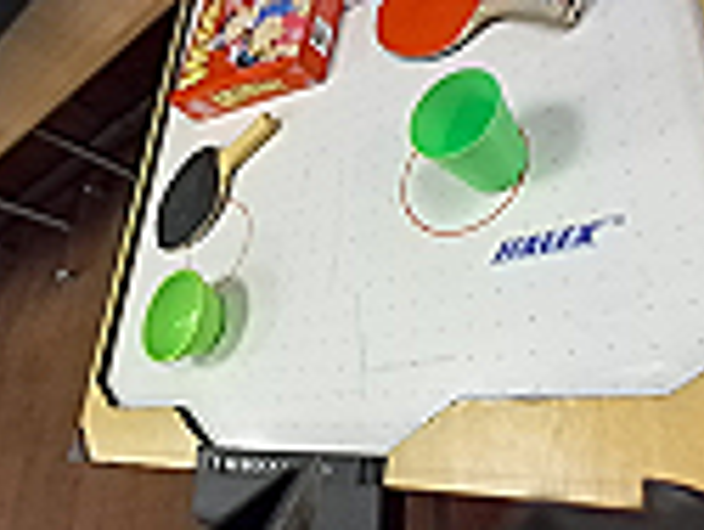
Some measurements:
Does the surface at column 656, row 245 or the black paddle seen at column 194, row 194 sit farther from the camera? The black paddle seen at column 194, row 194 is deeper.
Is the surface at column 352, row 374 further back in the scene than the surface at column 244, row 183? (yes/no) No.
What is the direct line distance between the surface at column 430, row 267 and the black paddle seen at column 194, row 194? Looks like 41.5 cm.
